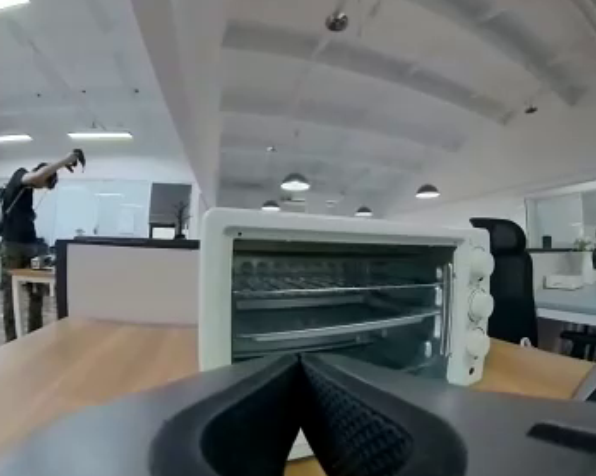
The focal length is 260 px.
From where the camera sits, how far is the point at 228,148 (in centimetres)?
560.3

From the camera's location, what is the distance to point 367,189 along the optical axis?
23.422 ft

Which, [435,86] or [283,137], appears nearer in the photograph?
[435,86]

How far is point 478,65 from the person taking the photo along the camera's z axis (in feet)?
9.834

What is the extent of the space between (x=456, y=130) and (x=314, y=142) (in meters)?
3.342

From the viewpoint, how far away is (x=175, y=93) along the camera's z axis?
169.0cm

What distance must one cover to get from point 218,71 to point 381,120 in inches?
130.66

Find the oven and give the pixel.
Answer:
(339, 298)

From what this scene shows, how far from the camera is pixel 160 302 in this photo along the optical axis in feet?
2.406

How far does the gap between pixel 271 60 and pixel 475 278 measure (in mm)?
4069

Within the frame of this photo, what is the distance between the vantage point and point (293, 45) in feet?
10.016

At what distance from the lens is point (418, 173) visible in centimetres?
660.4

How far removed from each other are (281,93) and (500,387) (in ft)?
15.887

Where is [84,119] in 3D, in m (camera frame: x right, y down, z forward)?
(-4.431, -2.447, 4.179)

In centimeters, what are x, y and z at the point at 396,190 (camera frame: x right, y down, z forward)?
(282.1, -134.3, 707.6)

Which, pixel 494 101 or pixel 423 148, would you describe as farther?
pixel 423 148

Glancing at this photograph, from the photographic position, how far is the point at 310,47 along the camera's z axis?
121.95 inches

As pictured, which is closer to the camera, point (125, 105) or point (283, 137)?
point (125, 105)
